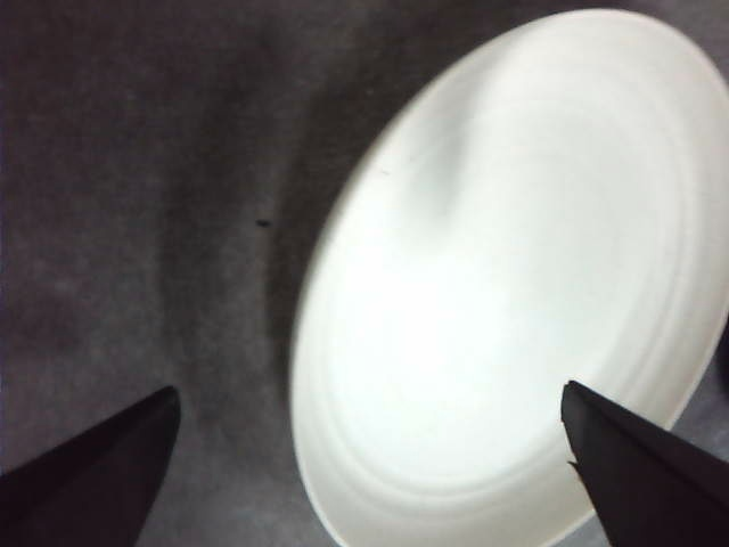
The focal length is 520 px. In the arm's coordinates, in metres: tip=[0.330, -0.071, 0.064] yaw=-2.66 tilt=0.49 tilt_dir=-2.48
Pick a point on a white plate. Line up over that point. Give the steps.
White plate: at (522, 242)
Where the gripper would land: (317, 342)
Error right in the image ~ 0.085 m
Error up in the image ~ 0.021 m
Image right, in the arm's axes = (cos(yaw), sin(yaw)) = (cos(-2.66), sin(-2.66)) = (-0.886, -0.463)
Image up, in the arm's axes = (-sin(yaw), cos(yaw)) = (0.463, -0.886)
Move = error right * image right + error up * image up = 0.085 * (-0.886, -0.463) + 0.021 * (0.463, -0.886) = (-0.066, -0.058) m
Target = tip + move = (0.330, -0.071) + (-0.066, -0.058) = (0.264, -0.129) m
Length of the move = sqrt((-0.066)**2 + (-0.058)**2) = 0.088 m
Lined up already (within 0.02 m)? 0.088 >= 0.02, so no
